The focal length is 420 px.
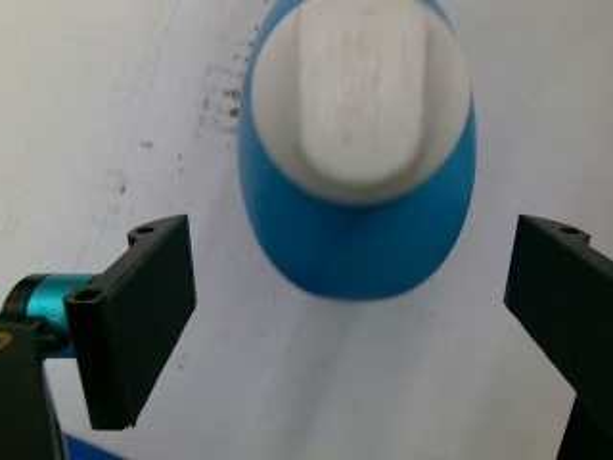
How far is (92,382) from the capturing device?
2.85 inches

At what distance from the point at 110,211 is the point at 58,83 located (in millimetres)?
91

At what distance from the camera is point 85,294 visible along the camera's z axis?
0.237ft

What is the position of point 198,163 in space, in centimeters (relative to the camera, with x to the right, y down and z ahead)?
(-6.6, -4.1, 25.8)

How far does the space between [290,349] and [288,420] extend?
41 mm

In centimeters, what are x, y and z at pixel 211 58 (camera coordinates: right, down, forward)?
(-5.9, -10.7, 26.1)

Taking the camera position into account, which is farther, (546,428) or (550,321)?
(546,428)

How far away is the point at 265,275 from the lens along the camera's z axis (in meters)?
0.250

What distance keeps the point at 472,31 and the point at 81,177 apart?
25.8cm

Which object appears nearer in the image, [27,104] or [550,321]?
[550,321]

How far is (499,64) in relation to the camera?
0.807 feet

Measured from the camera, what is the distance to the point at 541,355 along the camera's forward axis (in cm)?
23.4

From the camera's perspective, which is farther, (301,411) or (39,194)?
(39,194)

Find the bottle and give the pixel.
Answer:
[359, 192]

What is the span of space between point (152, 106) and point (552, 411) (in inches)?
11.77

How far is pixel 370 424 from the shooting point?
0.240 m

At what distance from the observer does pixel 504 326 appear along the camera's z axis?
0.775 ft

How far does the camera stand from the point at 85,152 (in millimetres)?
265
